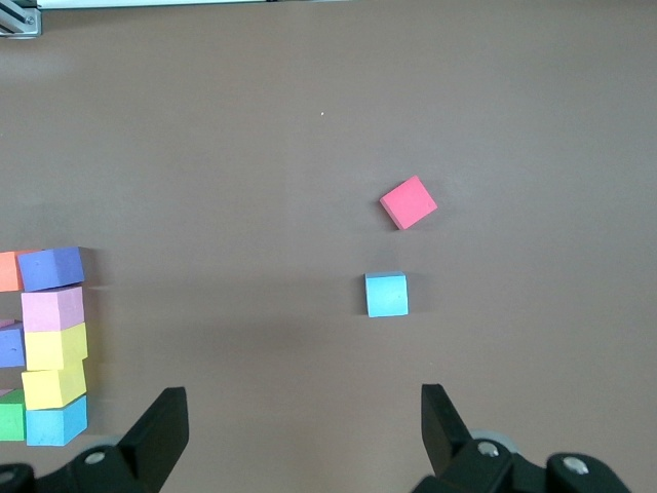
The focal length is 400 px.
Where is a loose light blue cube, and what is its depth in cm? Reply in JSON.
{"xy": [386, 295], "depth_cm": 59.7}
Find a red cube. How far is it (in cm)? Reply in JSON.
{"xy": [408, 200], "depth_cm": 58.7}
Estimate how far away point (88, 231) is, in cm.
67.5
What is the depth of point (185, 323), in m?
0.68
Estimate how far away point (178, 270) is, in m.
0.67
